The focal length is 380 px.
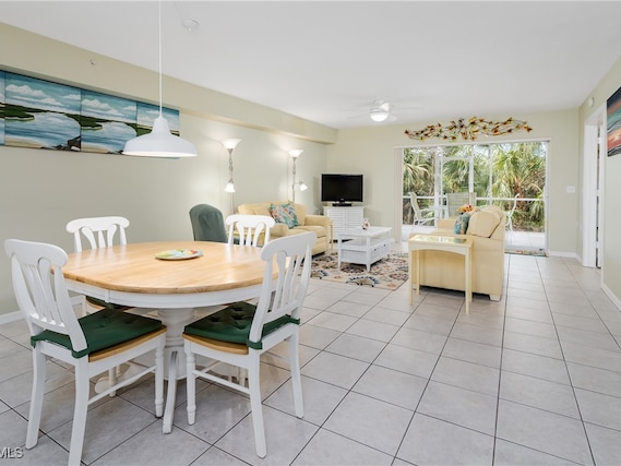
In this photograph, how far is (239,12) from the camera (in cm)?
276

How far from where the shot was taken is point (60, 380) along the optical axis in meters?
2.23

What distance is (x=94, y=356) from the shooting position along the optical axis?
5.17 feet

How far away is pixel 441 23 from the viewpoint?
9.84ft

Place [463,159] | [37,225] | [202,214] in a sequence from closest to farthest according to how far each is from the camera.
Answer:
[37,225], [202,214], [463,159]

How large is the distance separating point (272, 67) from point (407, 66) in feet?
4.68

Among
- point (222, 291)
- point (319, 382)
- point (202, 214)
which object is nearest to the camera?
point (222, 291)

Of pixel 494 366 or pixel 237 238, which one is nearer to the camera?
pixel 494 366

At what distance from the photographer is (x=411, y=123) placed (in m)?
7.34

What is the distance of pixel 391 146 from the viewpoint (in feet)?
25.1

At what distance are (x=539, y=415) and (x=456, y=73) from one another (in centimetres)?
359

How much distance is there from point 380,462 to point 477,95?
505 cm

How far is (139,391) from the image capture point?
7.03 feet

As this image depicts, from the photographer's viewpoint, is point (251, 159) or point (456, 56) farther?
point (251, 159)

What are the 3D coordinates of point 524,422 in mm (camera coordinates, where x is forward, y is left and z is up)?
(1900, -1054, -938)

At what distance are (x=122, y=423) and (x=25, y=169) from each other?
2565 mm

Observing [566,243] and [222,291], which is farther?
[566,243]

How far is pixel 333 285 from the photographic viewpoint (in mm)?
4454

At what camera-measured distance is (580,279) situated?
478cm

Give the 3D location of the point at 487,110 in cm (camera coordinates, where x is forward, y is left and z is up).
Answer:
(629, -289, 201)

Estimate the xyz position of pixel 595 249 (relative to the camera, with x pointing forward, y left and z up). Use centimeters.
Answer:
(547, -402, -23)

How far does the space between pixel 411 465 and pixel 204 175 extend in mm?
4351

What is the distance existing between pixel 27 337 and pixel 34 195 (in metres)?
1.25
